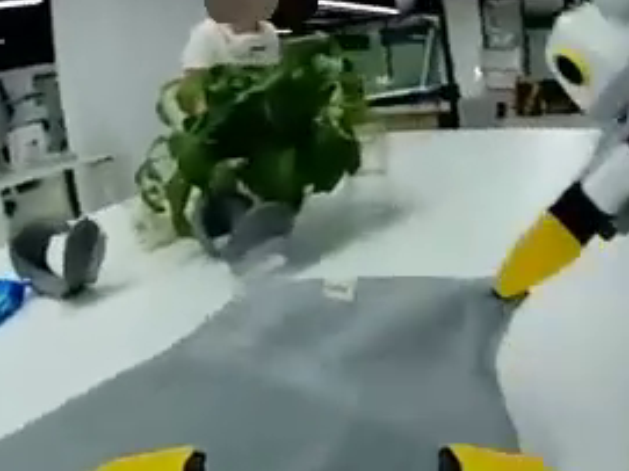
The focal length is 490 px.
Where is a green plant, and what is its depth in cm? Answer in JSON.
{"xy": [268, 133], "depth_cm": 65.4}
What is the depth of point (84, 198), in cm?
339.6
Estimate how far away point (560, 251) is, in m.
0.226
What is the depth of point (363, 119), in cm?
77.1
